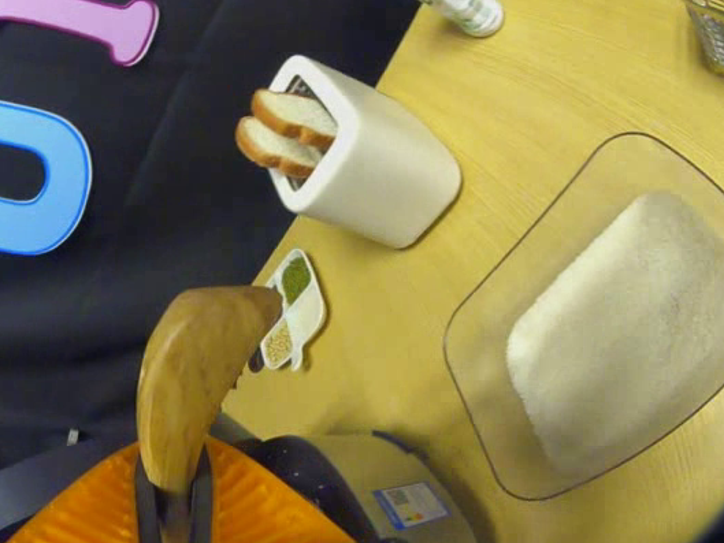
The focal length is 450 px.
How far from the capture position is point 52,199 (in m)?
0.54

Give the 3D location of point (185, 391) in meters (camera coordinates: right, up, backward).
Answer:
(-0.042, -0.035, -0.100)

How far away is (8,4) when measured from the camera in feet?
1.17

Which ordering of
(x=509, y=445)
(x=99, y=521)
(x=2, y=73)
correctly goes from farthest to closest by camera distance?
1. (x=2, y=73)
2. (x=509, y=445)
3. (x=99, y=521)

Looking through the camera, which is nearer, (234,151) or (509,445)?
(509,445)

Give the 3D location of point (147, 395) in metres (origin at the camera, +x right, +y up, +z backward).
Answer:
(-0.051, -0.036, -0.096)

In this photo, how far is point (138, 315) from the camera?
0.70 meters

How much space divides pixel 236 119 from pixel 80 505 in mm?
663

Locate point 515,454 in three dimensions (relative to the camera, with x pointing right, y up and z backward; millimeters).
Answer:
(152, -172, -338)

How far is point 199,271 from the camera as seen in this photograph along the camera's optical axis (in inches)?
28.68

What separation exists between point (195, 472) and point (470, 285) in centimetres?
36.8

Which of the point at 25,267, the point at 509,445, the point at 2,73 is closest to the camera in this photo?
the point at 509,445

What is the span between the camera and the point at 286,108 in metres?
0.40

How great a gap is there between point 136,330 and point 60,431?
327 millimetres

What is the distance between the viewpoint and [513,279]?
0.40m

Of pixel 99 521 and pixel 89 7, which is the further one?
pixel 89 7

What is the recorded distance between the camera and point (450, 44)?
0.50 meters

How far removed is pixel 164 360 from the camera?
9.7 cm

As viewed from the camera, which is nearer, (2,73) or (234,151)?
(2,73)

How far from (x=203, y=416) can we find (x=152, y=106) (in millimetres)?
618

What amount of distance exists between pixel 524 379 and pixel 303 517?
0.30 m

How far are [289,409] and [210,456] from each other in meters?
0.52

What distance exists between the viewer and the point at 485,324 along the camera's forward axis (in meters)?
0.41
